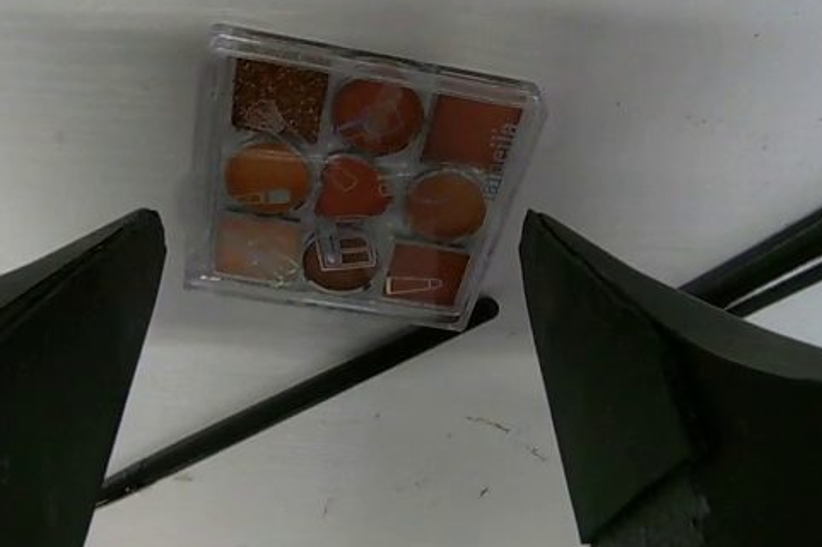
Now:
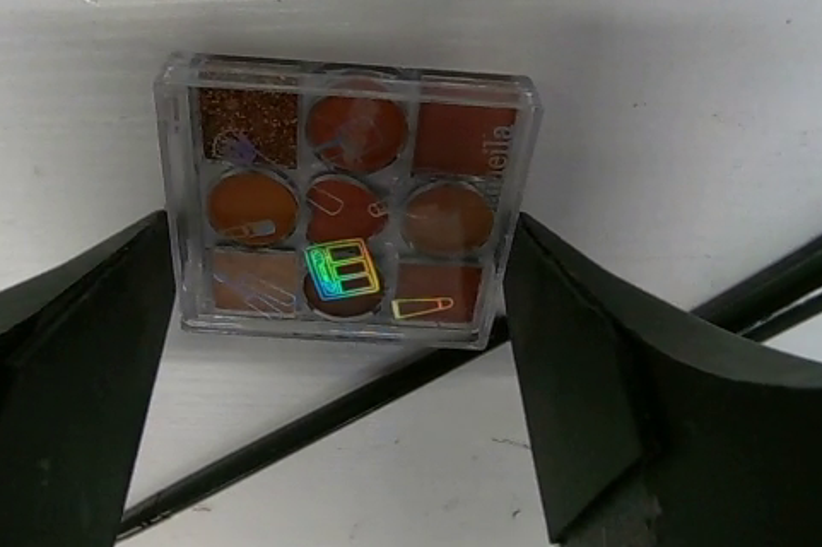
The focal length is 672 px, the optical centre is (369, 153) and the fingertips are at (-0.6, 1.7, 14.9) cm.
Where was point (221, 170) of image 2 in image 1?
[245, 138]
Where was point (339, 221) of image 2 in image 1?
[348, 198]
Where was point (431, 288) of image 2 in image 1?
[422, 268]
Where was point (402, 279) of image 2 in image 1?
[396, 258]
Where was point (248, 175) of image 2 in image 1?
[270, 145]
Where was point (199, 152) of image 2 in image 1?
[226, 120]
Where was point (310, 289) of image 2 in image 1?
[310, 260]
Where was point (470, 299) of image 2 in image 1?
[455, 283]
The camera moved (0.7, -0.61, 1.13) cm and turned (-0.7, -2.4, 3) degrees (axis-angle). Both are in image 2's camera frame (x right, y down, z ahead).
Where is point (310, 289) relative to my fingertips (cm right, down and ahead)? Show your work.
Same point in image 1: (310, 260)
Lens distortion: small
With the camera's turn undone = (310, 260) rotated by (0.7, 2.4, -3) degrees = (344, 254)
Parallax in y = 254 - 289 = -35 px
Pixels from centre = 254 - 153 = 101 px
Depth = (focal length * move down - pixels from centre * move ahead) / parallax = (672 * (-0.61) - 101 * 1.13) / (-35) = (-409.92 - 114.13) / (-35) = -524.05 / (-35) = 15.0 cm
Right of the camera = (x - centre x) * depth / focal length = (310 - 369) * 15.0 / 672 = -1.3 cm
Down from the camera = (y - centre y) * depth / focal length = (289 - 153) * 15.0 / 672 = 3.0 cm
Offset = (right, down, depth) - fingertips = (-1.3, 3.0, 15.0) - (-0.6, 1.7, 14.9) = (-0.7, 1.3, 0.1) cm
Between the fingers? yes
